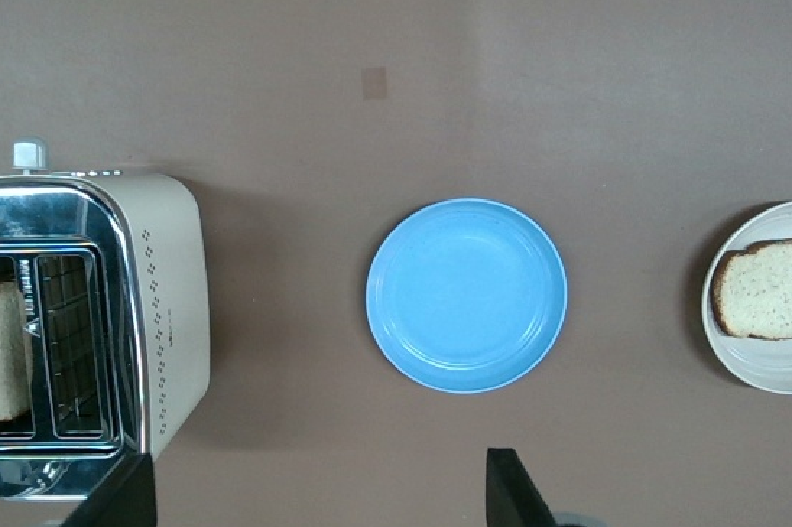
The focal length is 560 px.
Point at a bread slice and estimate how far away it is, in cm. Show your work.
Position in the image: (765, 282)
Opposite edges: (764, 241), (764, 338)
Apparent size = 338 - 241 = 97 px
Actual size ≈ 9.8 cm
Depth = focal length × actual size / apparent size = 560 × 9.8 / 97 = 56.6 cm
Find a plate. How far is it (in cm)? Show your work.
Position in the image: (466, 292)
Opposite edges: (366, 295), (565, 295)
Apparent size = 565 - 366 = 199 px
Actual size ≈ 19.7 cm
Depth = focal length × actual size / apparent size = 560 × 19.7 / 199 = 55.4 cm
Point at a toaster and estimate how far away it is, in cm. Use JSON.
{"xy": [100, 249], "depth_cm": 39.2}
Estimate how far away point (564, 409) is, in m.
0.59
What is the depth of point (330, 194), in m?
0.56
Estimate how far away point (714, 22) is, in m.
0.53
